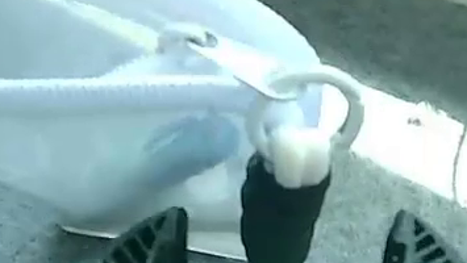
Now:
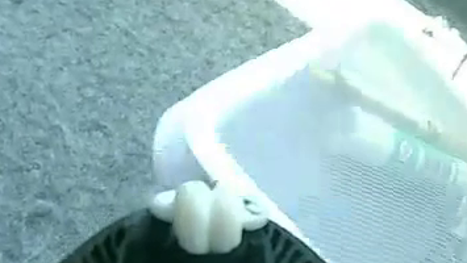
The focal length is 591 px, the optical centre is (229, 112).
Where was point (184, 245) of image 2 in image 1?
moved
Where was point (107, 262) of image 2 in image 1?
on the gripper
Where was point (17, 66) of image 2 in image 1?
out of view
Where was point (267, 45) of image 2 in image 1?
hidden
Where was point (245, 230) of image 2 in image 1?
on the gripper
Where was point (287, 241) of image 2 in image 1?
on the gripper
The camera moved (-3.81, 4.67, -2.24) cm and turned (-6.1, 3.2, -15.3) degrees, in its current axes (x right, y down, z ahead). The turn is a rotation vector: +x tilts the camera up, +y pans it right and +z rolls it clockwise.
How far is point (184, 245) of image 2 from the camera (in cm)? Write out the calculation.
In image 1: it moved, so can't triangulate
Depth ≈ 10.1 cm
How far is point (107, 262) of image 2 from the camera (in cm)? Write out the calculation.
In image 1: it moves with the camera, so can't triangulate
Depth ≈ 9.9 cm
